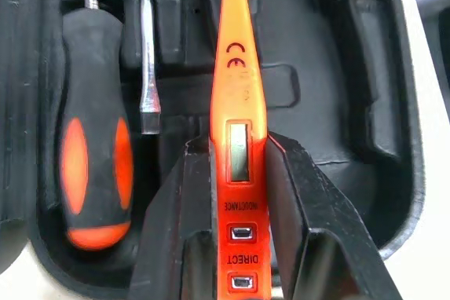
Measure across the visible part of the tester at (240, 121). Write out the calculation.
Actual span ~ 1.6 cm
Opposite edges: (211, 122), (266, 121)
Span in the image = sqrt((266 - 211)**2 + (122 - 121)**2) = 55 px
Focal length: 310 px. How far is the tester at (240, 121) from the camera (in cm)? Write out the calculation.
Distance = focal length * actual span / span in the image = 310 * 1.6 / 55 = 9.0 cm
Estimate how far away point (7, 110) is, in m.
0.111
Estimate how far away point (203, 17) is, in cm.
13.0
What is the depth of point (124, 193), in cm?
10.9
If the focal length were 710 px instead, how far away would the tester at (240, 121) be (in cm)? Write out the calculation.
Distance = focal length * actual span / span in the image = 710 * 1.6 / 55 = 20.7 cm
